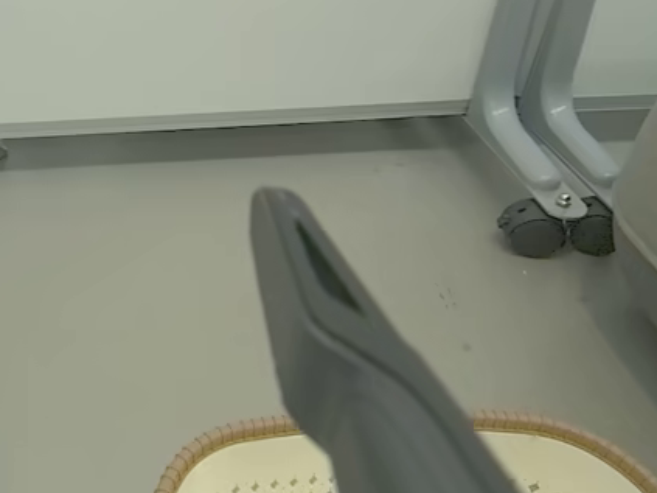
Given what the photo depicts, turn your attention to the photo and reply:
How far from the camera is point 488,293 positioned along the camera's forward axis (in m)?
0.85

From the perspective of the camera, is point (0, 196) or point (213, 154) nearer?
point (0, 196)

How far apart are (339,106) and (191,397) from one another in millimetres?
415

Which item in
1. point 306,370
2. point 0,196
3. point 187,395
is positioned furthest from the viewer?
point 0,196

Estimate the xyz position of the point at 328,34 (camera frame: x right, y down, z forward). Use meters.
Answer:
(0.003, -0.235, 0.872)

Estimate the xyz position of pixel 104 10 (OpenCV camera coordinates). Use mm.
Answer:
(-224, -249, 762)

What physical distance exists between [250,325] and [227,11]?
1.097 feet

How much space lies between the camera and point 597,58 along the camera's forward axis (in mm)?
1006

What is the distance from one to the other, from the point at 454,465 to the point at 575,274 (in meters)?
0.85

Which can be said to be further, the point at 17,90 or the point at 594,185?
the point at 594,185

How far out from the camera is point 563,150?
3.148 ft

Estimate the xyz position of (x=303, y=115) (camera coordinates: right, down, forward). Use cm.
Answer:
(-2.7, -15.6, 93.3)

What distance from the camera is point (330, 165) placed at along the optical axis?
0.98 meters

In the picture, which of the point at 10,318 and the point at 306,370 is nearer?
the point at 306,370

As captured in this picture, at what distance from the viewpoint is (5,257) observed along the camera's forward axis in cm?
76.3

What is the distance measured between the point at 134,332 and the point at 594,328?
1.424 ft

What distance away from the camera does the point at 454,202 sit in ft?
3.14

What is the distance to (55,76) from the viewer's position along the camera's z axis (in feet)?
2.60

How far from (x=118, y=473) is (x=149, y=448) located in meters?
0.03

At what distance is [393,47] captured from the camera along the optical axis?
910 millimetres

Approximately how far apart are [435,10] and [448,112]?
142mm

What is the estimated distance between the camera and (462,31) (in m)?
0.93

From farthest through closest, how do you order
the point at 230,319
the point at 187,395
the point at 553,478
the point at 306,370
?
the point at 230,319 > the point at 187,395 > the point at 553,478 > the point at 306,370
